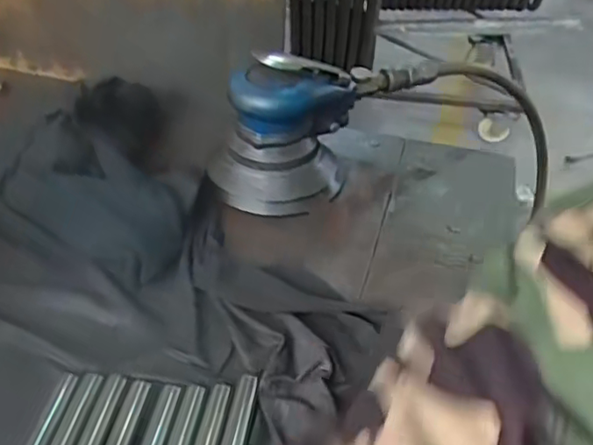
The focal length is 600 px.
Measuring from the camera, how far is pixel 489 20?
1.746 m

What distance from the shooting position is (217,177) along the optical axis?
0.496 metres

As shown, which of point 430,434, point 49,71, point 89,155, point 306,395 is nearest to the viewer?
point 430,434

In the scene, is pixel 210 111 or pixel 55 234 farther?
pixel 210 111

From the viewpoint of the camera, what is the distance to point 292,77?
1.600ft

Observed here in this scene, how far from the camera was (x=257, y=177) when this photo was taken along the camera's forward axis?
1.578 ft

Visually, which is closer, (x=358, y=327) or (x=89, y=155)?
(x=358, y=327)

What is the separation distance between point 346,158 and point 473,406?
1.089ft

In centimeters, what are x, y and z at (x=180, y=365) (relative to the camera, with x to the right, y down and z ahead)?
(-7.2, 8.9, 37.2)

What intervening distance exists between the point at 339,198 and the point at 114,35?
11.05 inches

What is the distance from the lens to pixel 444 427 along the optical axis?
0.229m

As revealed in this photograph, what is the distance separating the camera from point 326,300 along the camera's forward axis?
415 millimetres

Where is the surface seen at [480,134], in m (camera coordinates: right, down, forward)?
(0.576, -0.277, 1.890)

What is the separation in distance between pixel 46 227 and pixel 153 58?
0.227 m

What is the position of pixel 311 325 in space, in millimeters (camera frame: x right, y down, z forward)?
(10, 68, 397)

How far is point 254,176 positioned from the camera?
0.481 metres

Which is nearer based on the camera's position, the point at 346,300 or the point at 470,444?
the point at 470,444

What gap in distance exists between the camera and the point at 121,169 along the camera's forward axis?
451mm

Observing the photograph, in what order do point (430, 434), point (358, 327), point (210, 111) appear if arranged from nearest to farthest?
1. point (430, 434)
2. point (358, 327)
3. point (210, 111)

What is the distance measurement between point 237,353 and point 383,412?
0.158m

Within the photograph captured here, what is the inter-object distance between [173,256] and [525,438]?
271 millimetres

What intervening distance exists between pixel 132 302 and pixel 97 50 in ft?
1.024

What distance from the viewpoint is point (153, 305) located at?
16.19 inches
